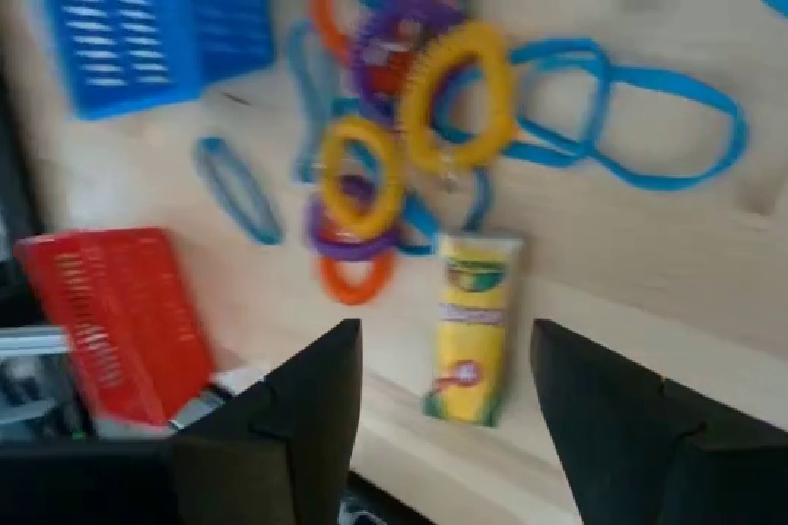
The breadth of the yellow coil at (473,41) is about 45 millimeters.
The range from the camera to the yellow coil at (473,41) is 170 millimeters.
